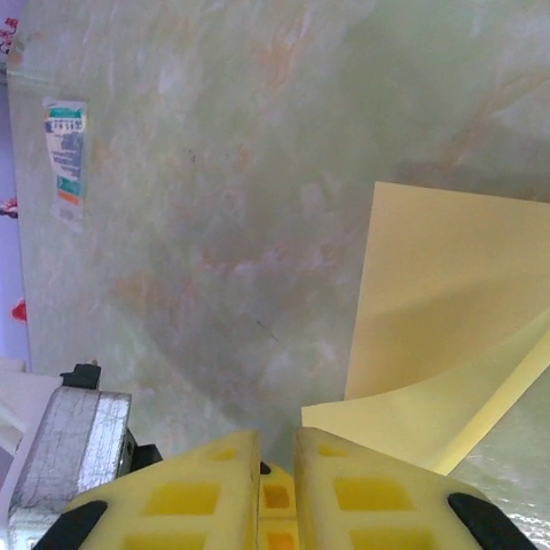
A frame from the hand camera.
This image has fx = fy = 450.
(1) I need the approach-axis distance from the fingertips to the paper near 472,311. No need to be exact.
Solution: 6 cm
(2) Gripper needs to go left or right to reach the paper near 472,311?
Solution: right
